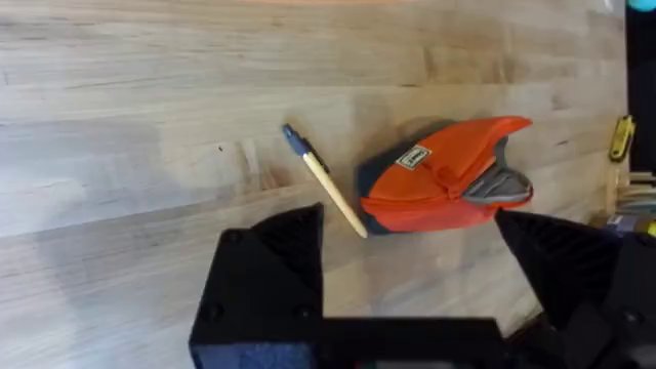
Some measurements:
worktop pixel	(154, 122)
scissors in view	N
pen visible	Y
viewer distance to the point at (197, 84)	12 inches
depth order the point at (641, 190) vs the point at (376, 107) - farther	the point at (641, 190)
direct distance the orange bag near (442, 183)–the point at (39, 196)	12 inches
